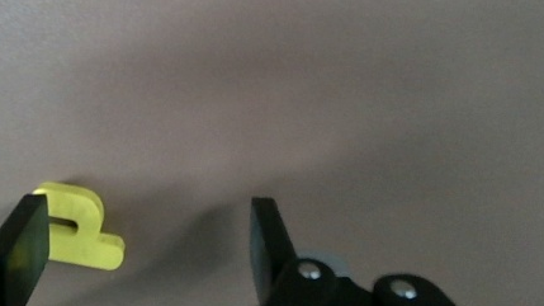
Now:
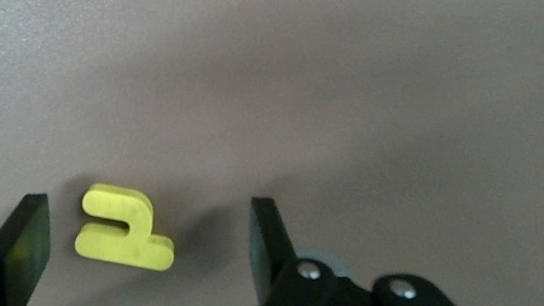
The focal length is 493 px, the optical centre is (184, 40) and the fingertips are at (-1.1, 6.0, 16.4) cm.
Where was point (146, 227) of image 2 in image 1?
[94, 226]
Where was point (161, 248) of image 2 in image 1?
[111, 247]
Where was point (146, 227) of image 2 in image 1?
[94, 226]
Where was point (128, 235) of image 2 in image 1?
[77, 234]
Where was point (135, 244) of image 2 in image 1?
[83, 243]
